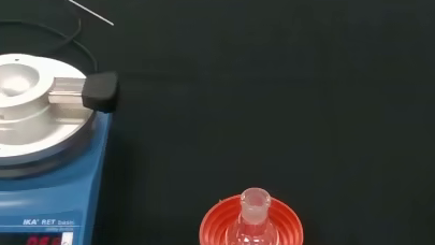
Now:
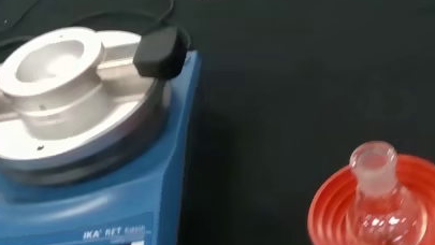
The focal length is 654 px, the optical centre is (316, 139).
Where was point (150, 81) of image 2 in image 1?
[90, 111]
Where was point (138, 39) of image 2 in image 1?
[81, 75]
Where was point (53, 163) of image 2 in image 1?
[3, 163]
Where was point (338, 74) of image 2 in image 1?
[221, 120]
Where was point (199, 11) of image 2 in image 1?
[105, 40]
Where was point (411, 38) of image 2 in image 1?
[278, 102]
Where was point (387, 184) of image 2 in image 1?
[260, 217]
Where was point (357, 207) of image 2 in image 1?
[235, 228]
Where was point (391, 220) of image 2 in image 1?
[256, 240]
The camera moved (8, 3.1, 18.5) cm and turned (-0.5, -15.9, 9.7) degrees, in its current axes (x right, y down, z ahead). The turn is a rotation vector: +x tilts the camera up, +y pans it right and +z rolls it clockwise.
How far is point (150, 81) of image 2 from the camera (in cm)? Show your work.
Match in image 1: (90, 111)
Lens distortion: small
With the camera's turn undone = (90, 111) rotated by (0.5, 15.9, -9.7) degrees = (277, 128)
Disparity in x = 277 - 150 = 127 px
Pixels from centre = 277 - 316 = -39 px
Depth = (focal length · move right - pixels from centre · move ahead) / disparity = (654 · 8 - (-39) · 18.5) / 127 = (5232 - (-721.5)) / 127 = 5953.5 / 127 = 46.9 cm
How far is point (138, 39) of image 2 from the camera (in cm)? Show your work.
Match in image 1: (81, 75)
Lens distortion: small
With the camera's turn undone = (81, 75) rotated by (0.5, 15.9, -9.7) degrees = (264, 96)
Disparity in x = 264 - 138 = 126 px
Pixels from centre = 264 - 316 = -52 px
Depth = (focal length · move right - pixels from centre · move ahead) / disparity = (654 · 8 - (-52) · 18.5) / 126 = (5232 - (-962)) / 126 = 6194 / 126 = 49.2 cm
